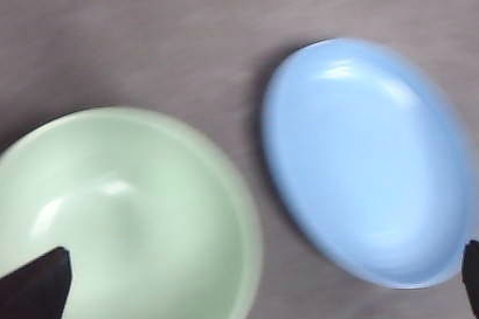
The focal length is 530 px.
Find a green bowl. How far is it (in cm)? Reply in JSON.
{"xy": [115, 249], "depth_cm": 30.9}
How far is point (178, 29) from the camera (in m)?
0.391
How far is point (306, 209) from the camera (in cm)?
37.4
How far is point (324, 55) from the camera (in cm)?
43.2
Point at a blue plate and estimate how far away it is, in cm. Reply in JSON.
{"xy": [368, 159], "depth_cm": 42.8}
